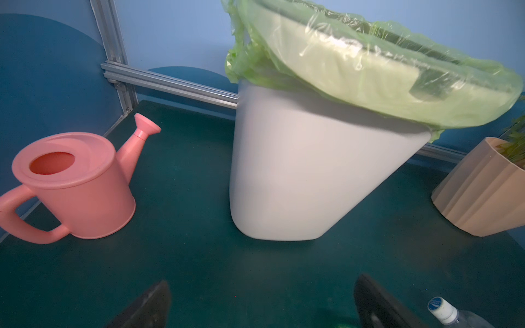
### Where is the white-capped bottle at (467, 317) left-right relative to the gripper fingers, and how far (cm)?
About 33.9 cm right.

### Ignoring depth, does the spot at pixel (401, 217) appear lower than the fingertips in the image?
No.

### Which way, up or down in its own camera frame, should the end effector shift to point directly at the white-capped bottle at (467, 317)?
Should be down.

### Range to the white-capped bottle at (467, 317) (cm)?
29.3 cm or so.

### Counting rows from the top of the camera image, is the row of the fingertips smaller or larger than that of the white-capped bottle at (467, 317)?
The row number is smaller for the fingertips.

